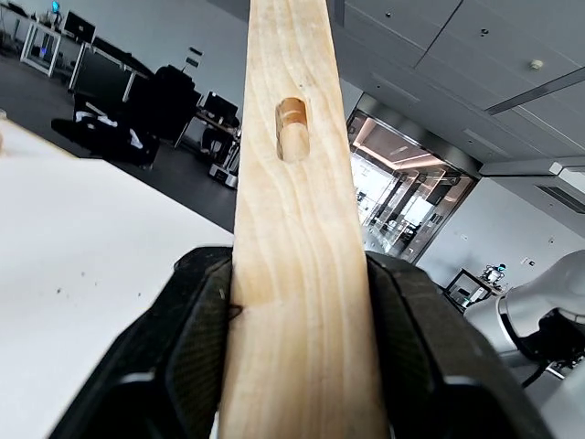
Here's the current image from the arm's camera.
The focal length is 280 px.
Looking through the camera, the spot at x=542, y=295 is about 11.6 in away.
The spot at x=91, y=262 is at a depth of 14.2 in.
The straight-line distance between the spot at x=335, y=195 and the spot at x=542, y=295 is 13.0 in.
The distance from the camera to the spot at x=17, y=345 is 9.0 in.
